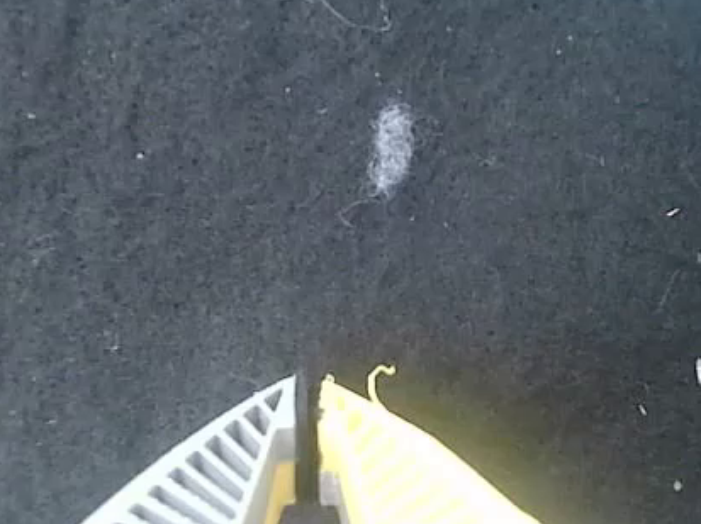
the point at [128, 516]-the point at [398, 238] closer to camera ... the point at [128, 516]
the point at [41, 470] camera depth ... 158 millimetres
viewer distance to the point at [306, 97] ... 163 millimetres
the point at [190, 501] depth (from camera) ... 101 millimetres
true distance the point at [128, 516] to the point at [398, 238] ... 79 millimetres
